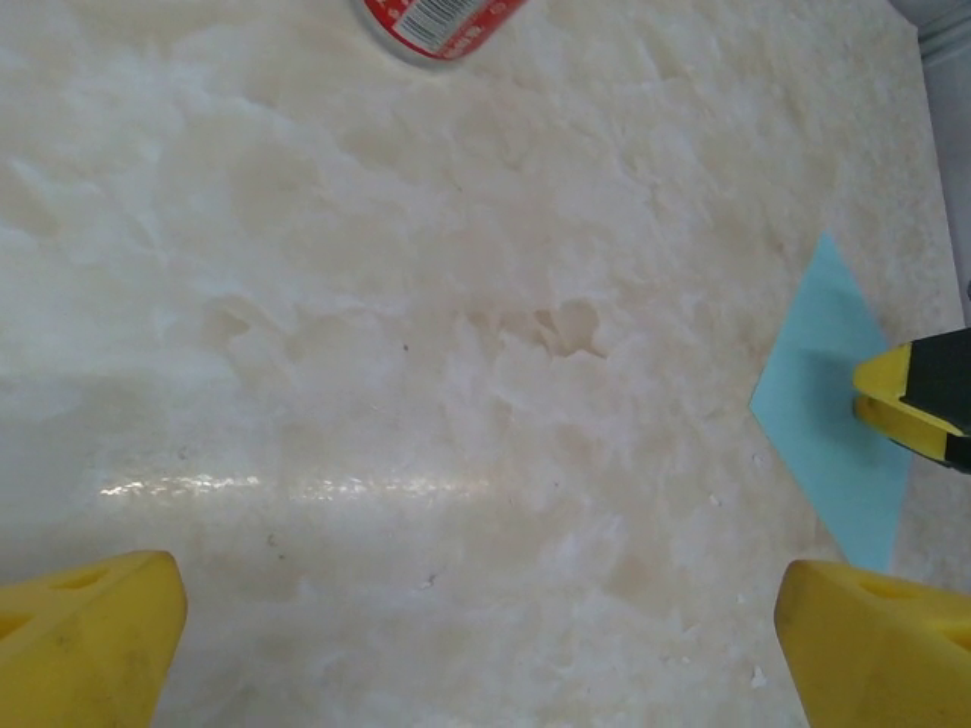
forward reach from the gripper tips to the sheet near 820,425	275mm.
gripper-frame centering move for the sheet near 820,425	Right by 230mm / down by 138mm.
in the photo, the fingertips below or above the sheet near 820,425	Below.
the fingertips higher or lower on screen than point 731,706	Higher.
